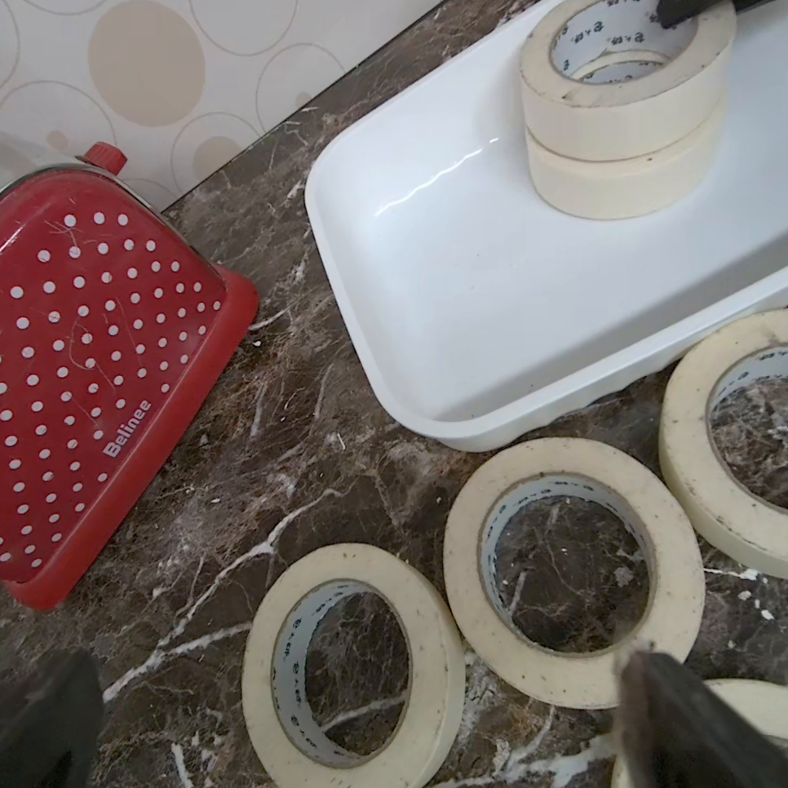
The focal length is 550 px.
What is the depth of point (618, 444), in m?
0.308
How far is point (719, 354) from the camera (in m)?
0.271
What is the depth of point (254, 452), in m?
0.403
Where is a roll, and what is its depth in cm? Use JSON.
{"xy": [340, 782], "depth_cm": 25.9}
